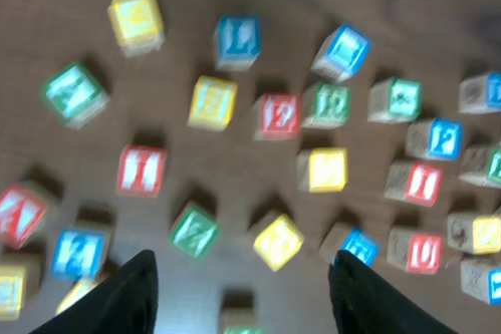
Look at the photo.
To make space for a caption beside the yellow block located at (x=280, y=239), away from the green-faced cube located at (x=74, y=94), should the image be padded on the left or right edge? -> right
If the photo is rotated 90 degrees clockwise, which ends up farther right: the green-faced cube located at (x=74, y=94) or the yellow block located at (x=280, y=239)? -> the green-faced cube
If I widen the canvas only on the side where the green-faced cube located at (x=74, y=94) lies relative to the gripper, do I extend the right or left edge? -> left
